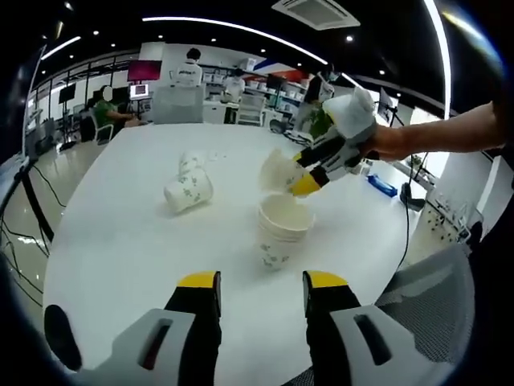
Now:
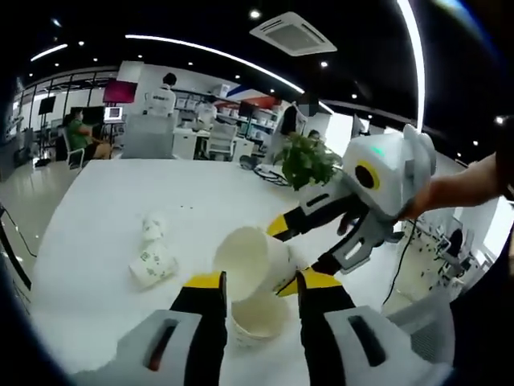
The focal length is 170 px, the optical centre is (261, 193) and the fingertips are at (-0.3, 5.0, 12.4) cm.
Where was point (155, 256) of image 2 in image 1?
[193, 179]
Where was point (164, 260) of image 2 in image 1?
[201, 183]
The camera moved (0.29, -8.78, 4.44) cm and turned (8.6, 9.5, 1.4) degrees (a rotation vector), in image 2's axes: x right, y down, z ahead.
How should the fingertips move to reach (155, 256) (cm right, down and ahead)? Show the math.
Same point in image 1: (193, 179)
Lens distortion: too large to triangulate
Depth ≈ 23.9 cm
Right of the camera ≈ -18.4 cm
Down from the camera ≈ 11.0 cm
Offset = (right, down, depth) - fingertips = (-18.4, 11.0, 23.9) - (-0.3, 5.0, 12.4) = (-18.1, 6.0, 11.5) cm
Between the fingers? no
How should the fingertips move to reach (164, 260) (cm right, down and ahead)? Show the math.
Same point in image 1: (201, 183)
Lens distortion: too large to triangulate
Depth ≈ 24.7 cm
Right of the camera ≈ -17.1 cm
Down from the camera ≈ 11.8 cm
Offset = (right, down, depth) - fingertips = (-17.1, 11.8, 24.7) - (-0.3, 5.0, 12.4) = (-16.8, 6.8, 12.3) cm
Between the fingers? no
